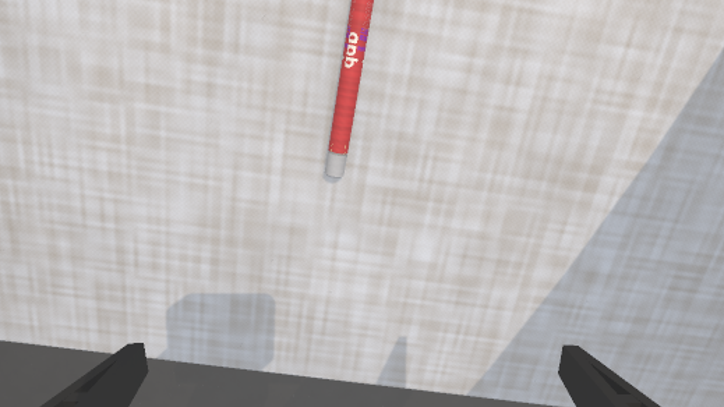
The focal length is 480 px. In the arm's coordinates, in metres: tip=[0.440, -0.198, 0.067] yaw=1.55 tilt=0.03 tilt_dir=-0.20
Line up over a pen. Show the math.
Pen: at (350, 74)
Spot straight below the gripper: (356, 199)
Offset right in the picture ≈ -0.002 m
Offset up in the picture ≈ 0.053 m
Picture right, in the arm's axes = (cos(yaw), sin(yaw)) = (cos(1.55), sin(1.55)) = (0.021, 1.000)
Picture up, in the arm's axes = (-sin(yaw), cos(yaw)) = (-1.000, 0.021)
Move = offset right · picture right + offset up · picture up = -0.002 · (0.021, 1.000) + 0.053 · (-1.000, 0.021) = (-0.053, -0.001) m
Target = tip + move = (0.440, -0.198) + (-0.053, -0.001) = (0.387, -0.199) m
Length of the move = √((-0.053)² + (-0.001)²) = 0.053 m
Lined up before moving (within 0.02 m)? 0.053 ≥ 0.02, so no
